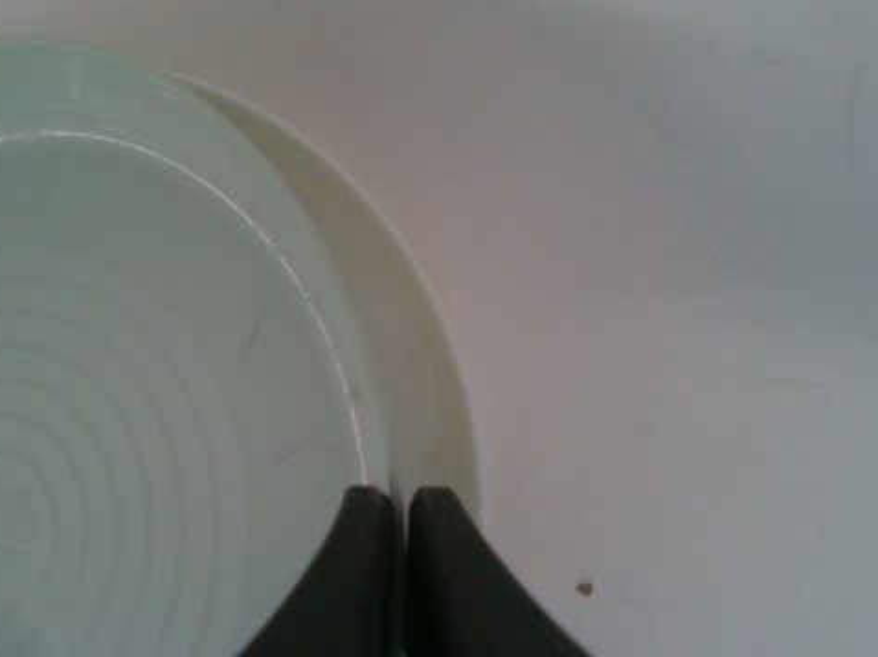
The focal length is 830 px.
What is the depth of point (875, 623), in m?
0.16
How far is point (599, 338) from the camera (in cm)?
17.4
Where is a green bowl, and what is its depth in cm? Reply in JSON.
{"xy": [43, 345], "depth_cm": 19.5}
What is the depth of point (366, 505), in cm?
10.8
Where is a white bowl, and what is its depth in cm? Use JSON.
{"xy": [414, 364], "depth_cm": 19.0}
